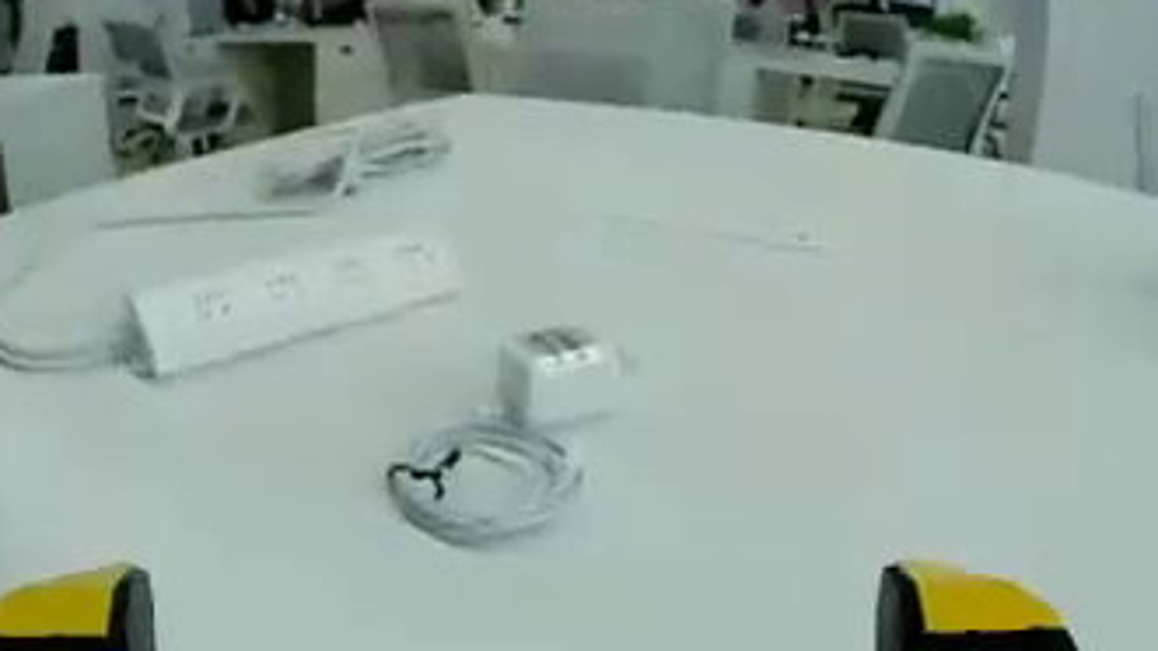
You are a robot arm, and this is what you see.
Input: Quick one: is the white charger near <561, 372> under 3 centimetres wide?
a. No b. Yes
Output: a.
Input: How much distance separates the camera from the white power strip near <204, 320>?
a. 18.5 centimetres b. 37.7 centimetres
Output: b.
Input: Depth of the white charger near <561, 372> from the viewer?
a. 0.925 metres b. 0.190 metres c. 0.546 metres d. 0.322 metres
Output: d.
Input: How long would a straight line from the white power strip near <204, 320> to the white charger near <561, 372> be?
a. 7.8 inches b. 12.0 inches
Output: a.
